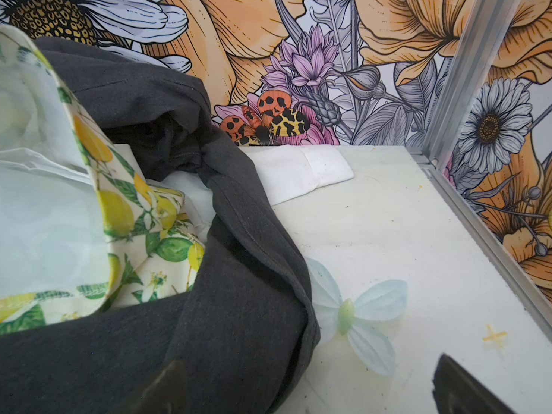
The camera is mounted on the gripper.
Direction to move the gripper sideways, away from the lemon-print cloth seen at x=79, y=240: right.
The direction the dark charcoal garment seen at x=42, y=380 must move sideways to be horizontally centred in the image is right.
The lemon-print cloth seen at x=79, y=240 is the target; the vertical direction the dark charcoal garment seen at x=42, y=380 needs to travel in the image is up.
